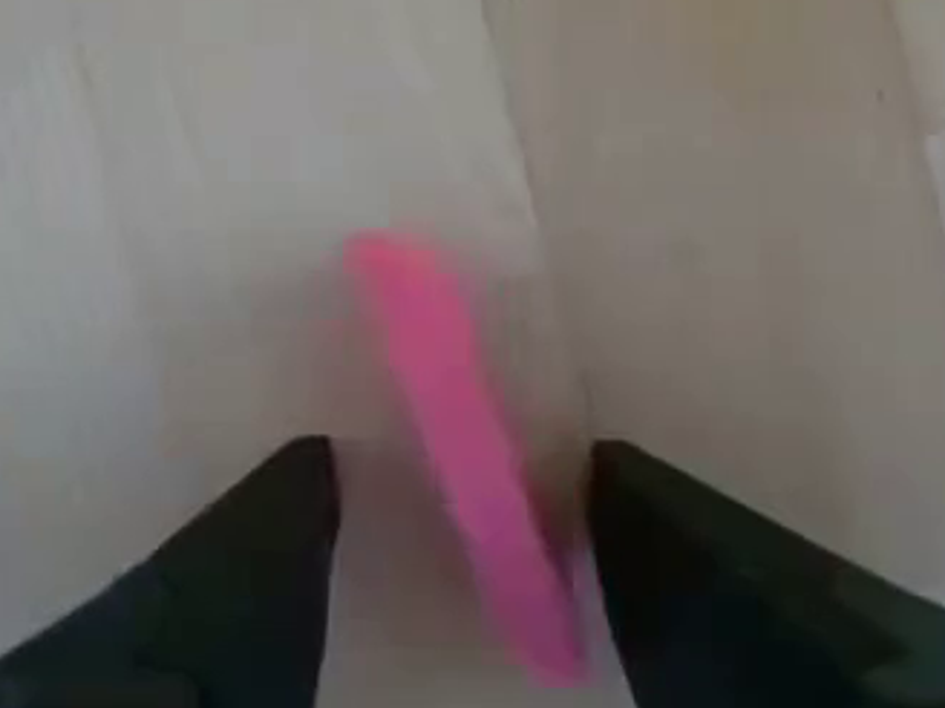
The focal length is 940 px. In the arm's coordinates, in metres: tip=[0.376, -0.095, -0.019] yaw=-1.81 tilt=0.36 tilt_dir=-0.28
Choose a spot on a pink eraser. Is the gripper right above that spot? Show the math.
Pink eraser: pixel (433, 389)
Spot straight below the gripper: (476, 488)
Offset right in the picture ≈ -0.006 m
Offset up in the picture ≈ 0.012 m
Picture right, in the arm's axes = (cos(yaw), sin(yaw)) = (cos(-1.81), sin(-1.81)) = (-0.237, -0.972)
Picture up, in the arm's axes = (-sin(yaw), cos(yaw)) = (0.972, -0.237)
Move = offset right × picture right + offset up × picture up = -0.006 × (-0.237, -0.972) + 0.012 × (0.972, -0.237) = (0.013, 0.003) m
Goal = tip + move = (0.376, -0.095) + (0.013, 0.003) = (0.389, -0.092) m
Length of the move = √(0.013² + 0.003²) = 0.013 m
Lined up (within 0.02 m)? 0.013 < 0.02, so yes
